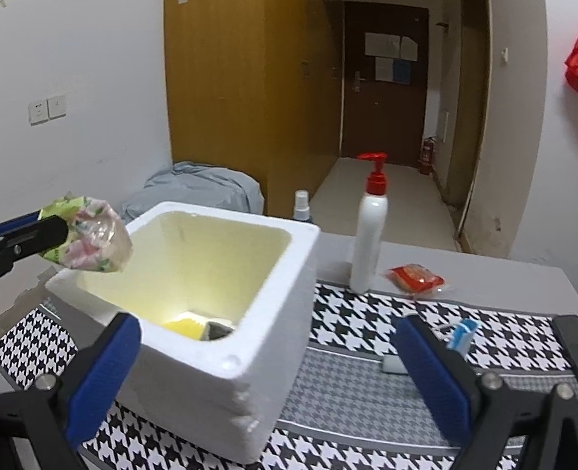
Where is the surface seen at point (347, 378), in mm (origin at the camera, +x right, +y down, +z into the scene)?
(66, 158, 311)

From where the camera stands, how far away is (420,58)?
2.973m

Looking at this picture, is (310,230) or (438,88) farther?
(438,88)

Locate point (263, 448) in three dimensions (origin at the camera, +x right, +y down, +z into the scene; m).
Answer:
(-0.020, 0.193, 0.230)

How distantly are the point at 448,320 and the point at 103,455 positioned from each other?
45.0 cm

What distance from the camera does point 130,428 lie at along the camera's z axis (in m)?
0.234

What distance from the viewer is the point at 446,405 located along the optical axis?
0.071 m

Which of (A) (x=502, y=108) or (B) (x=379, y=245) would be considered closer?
(B) (x=379, y=245)

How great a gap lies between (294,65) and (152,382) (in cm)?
186.0

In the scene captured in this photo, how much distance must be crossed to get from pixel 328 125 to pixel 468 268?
2.722 metres

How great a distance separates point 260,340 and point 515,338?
1.299ft

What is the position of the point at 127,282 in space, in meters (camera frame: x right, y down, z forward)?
(-0.151, 0.046, 0.261)

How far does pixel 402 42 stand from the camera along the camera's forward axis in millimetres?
2956

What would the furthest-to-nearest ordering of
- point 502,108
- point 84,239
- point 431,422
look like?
point 502,108 → point 431,422 → point 84,239

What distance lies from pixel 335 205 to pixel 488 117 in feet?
4.682

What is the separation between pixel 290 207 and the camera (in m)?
2.038

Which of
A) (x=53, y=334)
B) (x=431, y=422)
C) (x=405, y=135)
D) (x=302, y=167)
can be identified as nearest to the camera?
(x=431, y=422)

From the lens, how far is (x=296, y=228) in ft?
0.893

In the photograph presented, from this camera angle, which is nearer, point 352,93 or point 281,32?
point 281,32

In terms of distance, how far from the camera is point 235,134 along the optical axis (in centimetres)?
147.2

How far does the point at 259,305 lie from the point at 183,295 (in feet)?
0.667

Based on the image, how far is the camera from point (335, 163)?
3632 millimetres

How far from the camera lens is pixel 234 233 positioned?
292 mm
